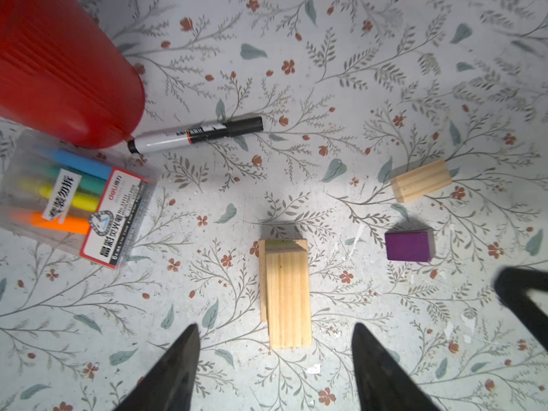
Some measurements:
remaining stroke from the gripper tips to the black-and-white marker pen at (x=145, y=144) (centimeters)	18.7
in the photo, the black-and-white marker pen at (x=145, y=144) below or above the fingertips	above
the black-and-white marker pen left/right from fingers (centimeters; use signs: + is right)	-13.5
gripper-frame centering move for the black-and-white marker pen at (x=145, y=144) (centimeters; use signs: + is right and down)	(-13.5, -3.2)
